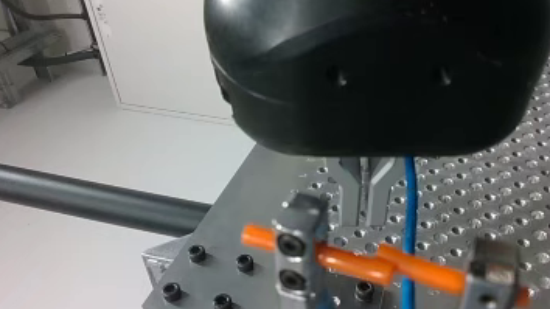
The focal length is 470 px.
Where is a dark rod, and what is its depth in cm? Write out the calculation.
Pixel: (128, 208)
Opposite edges: (95, 219), (101, 186)
Size in pixels = √((101 - 95)² + (219 - 186)²) = 34 px
Physical size ≈ 2.7 cm
Distance = focal length × physical size / size in pixels = 470 × 2.7 / 34 = 37.3 cm
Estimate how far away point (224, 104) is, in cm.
167.4
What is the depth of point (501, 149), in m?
0.379
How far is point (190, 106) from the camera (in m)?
1.717
